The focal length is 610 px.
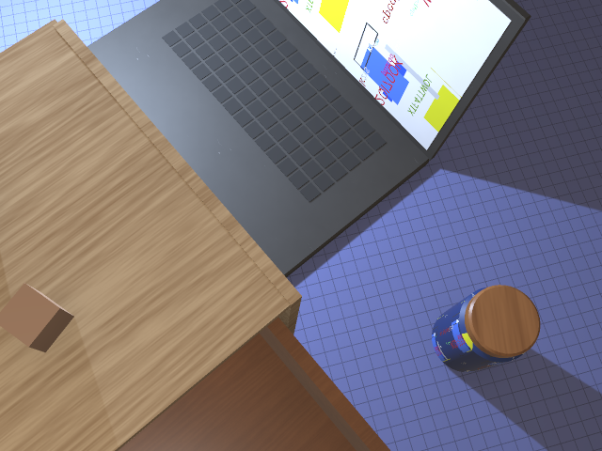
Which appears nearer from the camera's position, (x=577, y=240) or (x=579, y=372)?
(x=579, y=372)

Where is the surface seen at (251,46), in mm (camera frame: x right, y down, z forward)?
(-57, -207, 699)

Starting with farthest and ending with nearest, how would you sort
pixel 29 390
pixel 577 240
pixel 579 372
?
1. pixel 577 240
2. pixel 579 372
3. pixel 29 390

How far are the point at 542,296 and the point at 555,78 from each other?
10.42 inches

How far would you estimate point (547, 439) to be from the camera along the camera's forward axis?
0.585 metres

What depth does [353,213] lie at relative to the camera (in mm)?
638

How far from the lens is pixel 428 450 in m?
0.577

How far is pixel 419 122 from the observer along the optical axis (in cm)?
63.8

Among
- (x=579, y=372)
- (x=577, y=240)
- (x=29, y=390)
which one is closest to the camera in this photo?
(x=29, y=390)

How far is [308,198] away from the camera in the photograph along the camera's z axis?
0.640 metres

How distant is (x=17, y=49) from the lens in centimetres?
34.8

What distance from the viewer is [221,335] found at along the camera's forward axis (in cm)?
30.1

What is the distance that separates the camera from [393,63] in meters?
0.615

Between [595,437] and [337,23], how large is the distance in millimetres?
490

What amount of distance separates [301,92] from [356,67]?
6.6 cm

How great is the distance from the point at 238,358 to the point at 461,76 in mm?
330

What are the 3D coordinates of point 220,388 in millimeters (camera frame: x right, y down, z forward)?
(-51, 104, 385)

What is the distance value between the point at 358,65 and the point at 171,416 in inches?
17.09

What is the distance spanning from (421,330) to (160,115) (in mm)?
362

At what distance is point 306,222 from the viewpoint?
2.076ft

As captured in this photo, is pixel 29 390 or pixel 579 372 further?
pixel 579 372

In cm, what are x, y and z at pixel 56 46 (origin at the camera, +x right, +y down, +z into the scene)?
(-14.2, -10.4, 35.0)
